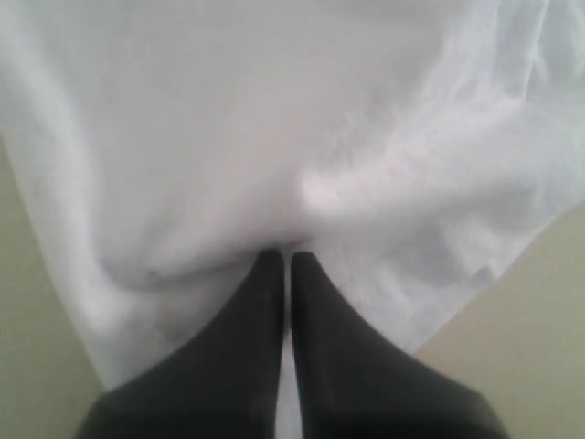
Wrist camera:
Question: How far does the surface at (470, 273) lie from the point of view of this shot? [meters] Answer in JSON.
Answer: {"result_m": 0.153}

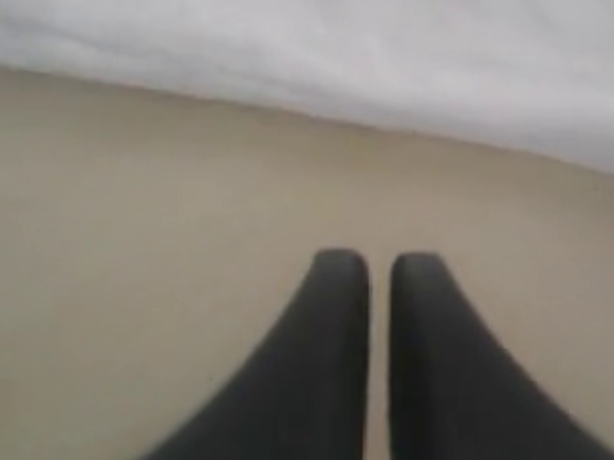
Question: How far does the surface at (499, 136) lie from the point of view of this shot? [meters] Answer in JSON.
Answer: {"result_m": 0.212}

